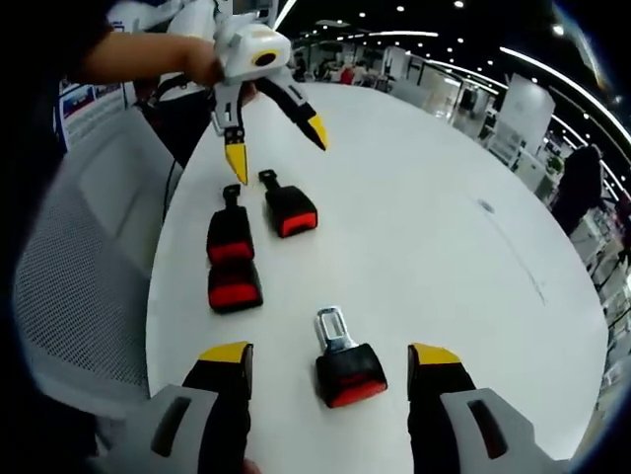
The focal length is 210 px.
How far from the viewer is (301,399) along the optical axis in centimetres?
14.2

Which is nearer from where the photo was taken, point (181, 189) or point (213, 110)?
point (213, 110)

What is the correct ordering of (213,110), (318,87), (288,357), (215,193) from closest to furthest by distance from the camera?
(288,357) → (213,110) → (215,193) → (318,87)

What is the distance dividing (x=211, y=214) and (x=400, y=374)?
0.998 feet

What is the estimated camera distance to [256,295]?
18.1 centimetres

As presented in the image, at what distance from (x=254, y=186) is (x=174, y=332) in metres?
0.244

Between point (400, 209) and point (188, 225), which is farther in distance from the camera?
point (400, 209)

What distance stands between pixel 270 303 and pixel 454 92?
5755 millimetres

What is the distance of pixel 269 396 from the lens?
14.1cm

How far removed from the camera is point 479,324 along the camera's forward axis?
190mm

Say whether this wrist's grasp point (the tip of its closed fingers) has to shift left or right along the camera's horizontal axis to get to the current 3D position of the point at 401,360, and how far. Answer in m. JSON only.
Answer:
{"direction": "right", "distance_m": 0.072}

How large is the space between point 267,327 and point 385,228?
7.66 inches

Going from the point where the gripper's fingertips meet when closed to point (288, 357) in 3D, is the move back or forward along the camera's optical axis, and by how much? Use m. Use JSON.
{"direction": "forward", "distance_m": 0.040}

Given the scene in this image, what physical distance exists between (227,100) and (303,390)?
309mm

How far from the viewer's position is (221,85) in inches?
6.75

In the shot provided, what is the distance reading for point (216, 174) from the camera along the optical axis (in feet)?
1.107

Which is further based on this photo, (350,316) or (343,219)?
(343,219)

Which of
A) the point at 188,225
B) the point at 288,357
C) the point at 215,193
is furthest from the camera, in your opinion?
the point at 215,193

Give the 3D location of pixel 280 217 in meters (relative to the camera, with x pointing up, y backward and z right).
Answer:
(0.031, -0.233, -0.047)

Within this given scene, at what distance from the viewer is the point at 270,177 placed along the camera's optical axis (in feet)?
1.052

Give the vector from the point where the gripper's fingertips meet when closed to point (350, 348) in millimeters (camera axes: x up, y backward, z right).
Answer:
(-22, -29, 19)

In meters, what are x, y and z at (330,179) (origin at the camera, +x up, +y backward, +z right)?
(0.111, -0.342, 0.015)

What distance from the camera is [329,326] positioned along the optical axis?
18.5 centimetres

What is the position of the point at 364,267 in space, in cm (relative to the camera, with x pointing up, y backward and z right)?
(-2.5, -23.4, 4.8)

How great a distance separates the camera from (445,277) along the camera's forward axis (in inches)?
9.11

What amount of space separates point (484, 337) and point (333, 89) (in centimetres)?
142.5

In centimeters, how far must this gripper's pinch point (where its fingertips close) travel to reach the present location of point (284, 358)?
6.6
